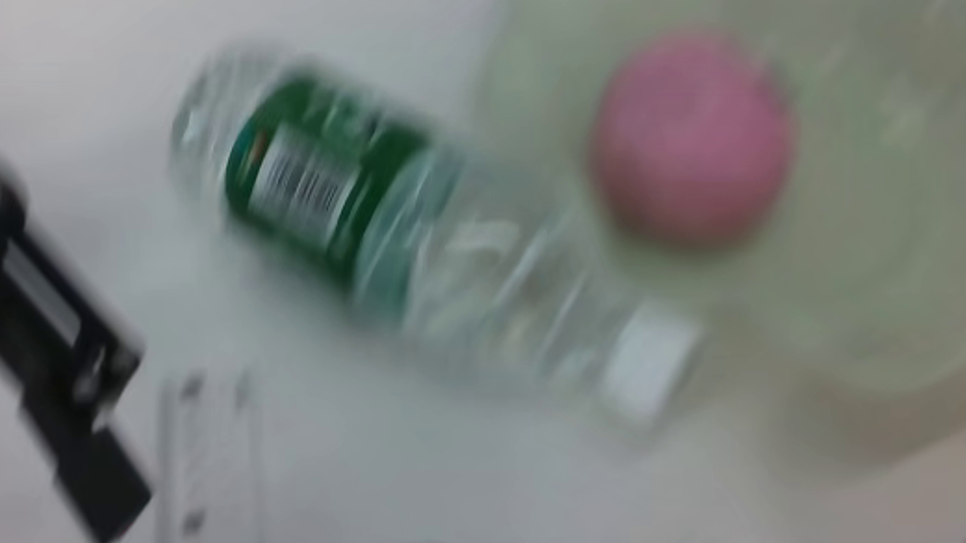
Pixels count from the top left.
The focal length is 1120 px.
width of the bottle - 5.9 cm
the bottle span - 18.0 cm
